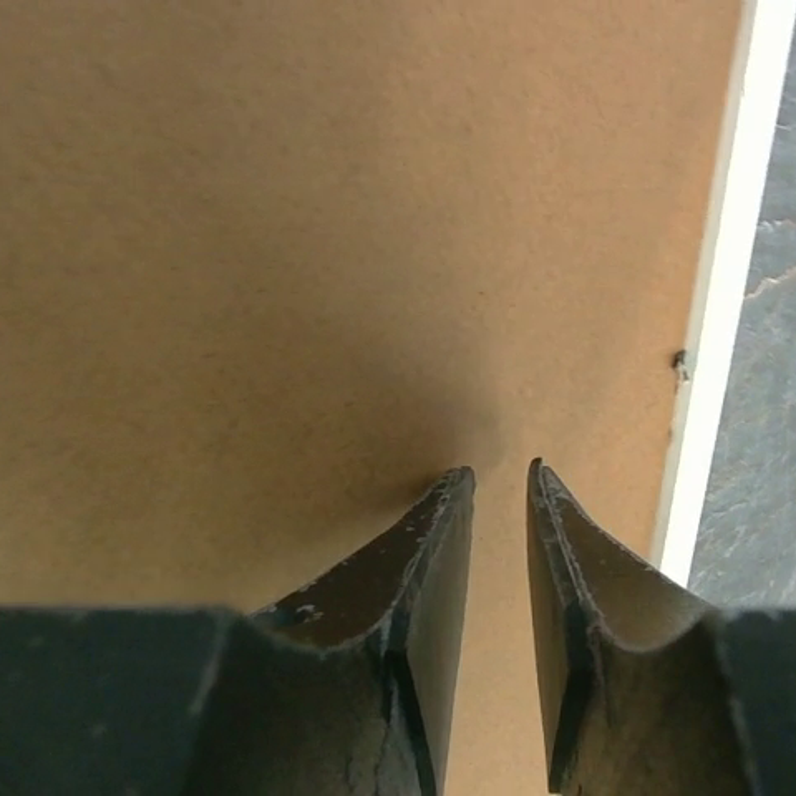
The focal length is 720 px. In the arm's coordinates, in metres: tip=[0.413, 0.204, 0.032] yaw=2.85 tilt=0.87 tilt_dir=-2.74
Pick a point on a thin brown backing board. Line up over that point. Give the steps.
Thin brown backing board: at (251, 256)
Where the gripper would land: (473, 472)
Gap right in the picture: about -0.044 m
Gap up in the picture: about 0.052 m
Picture right, in the arm's axes = (cos(yaw), sin(yaw)) = (cos(2.85), sin(2.85)) = (-0.958, 0.287)
Picture up, in the arm's axes = (-sin(yaw), cos(yaw)) = (-0.287, -0.958)
Move = gap right * picture right + gap up * picture up = -0.044 * (-0.958, 0.287) + 0.052 * (-0.287, -0.958) = (0.027, -0.062) m
Target = tip + move = (0.413, 0.204) + (0.027, -0.062) = (0.440, 0.142) m
Length of the move = sqrt(0.027^2 + (-0.062)^2) = 0.068 m
Lined up to begin with (within 0.02 m)? 0.068 >= 0.02, so no
